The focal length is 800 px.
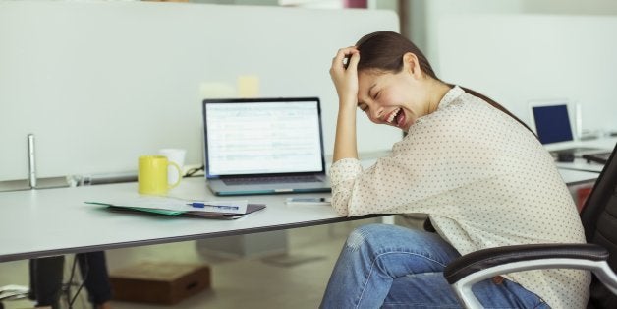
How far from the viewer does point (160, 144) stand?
242 cm

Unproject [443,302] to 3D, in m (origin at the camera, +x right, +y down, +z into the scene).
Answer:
(0.28, 0.31, 1.66)

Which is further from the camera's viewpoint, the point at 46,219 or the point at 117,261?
the point at 117,261

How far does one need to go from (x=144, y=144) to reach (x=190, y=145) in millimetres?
144

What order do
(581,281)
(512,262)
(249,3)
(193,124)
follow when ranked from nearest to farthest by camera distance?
(512,262) → (581,281) → (193,124) → (249,3)

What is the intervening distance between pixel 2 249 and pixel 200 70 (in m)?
1.15

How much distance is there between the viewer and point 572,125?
10.2 feet

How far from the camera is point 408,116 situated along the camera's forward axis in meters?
1.76

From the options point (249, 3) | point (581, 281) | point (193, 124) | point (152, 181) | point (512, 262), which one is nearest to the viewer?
point (512, 262)

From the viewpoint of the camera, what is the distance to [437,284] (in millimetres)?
1669

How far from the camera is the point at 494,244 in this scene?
5.17ft

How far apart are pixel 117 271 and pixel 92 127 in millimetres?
419

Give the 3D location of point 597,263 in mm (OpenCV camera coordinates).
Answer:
(467, 175, 1299)

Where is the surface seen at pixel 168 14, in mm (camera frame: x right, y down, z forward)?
(-420, -420, 2412)

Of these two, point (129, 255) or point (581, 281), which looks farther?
point (129, 255)

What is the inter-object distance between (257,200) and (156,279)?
0.65m

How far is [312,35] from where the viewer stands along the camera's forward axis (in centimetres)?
265

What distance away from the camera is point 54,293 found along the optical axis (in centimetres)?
200

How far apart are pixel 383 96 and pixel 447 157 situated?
262mm

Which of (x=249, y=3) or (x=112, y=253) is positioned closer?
(x=112, y=253)

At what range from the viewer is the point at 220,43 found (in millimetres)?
2500

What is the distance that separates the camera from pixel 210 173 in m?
2.22

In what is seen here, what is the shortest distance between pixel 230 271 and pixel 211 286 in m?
0.08
